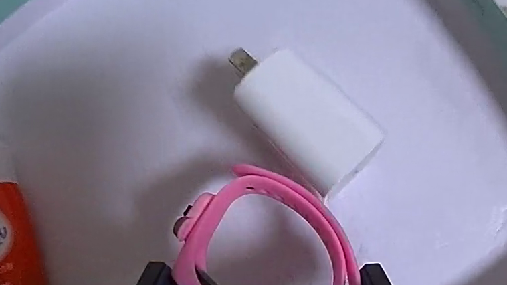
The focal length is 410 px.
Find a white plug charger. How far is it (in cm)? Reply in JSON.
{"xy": [310, 114], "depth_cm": 11.7}
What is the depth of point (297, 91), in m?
0.118
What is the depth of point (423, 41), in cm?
15.9
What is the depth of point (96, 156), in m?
0.171
